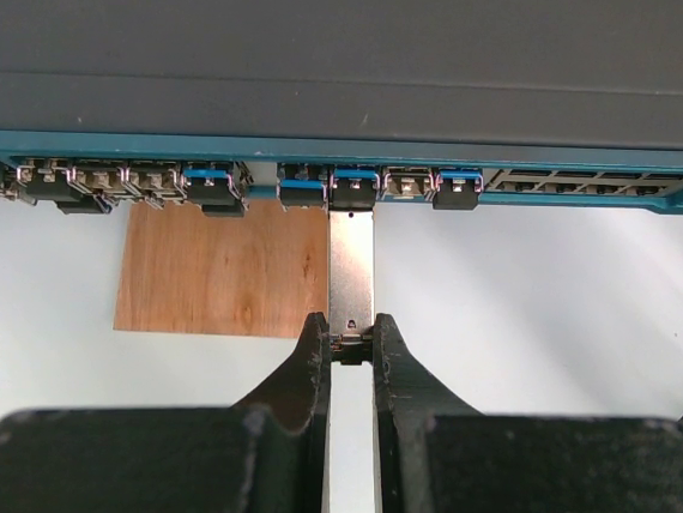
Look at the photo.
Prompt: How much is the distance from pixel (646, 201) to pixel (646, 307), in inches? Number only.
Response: 13.2

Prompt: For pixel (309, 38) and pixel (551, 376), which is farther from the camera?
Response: pixel (551, 376)

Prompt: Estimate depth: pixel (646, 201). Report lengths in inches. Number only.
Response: 6.1

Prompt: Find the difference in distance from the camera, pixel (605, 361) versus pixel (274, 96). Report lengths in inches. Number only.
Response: 11.6

